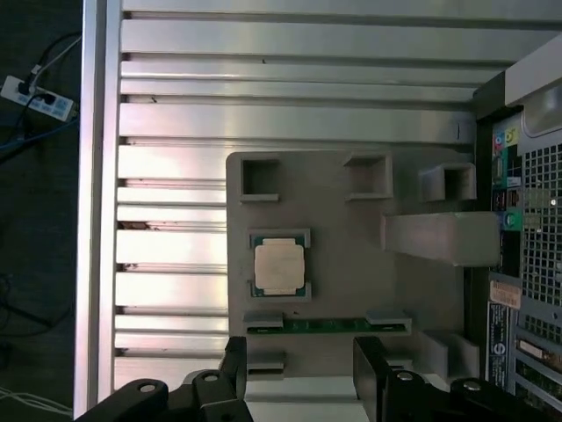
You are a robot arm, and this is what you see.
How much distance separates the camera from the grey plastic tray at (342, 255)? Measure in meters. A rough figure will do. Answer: 0.32 meters
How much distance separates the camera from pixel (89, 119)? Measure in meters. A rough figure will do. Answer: 0.32 meters
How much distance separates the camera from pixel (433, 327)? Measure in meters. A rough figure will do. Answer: 0.32 meters
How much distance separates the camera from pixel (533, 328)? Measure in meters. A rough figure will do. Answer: 0.26 meters
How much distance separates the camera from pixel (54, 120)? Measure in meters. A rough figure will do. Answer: 1.11 meters
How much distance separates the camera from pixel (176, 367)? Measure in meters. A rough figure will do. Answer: 0.32 meters
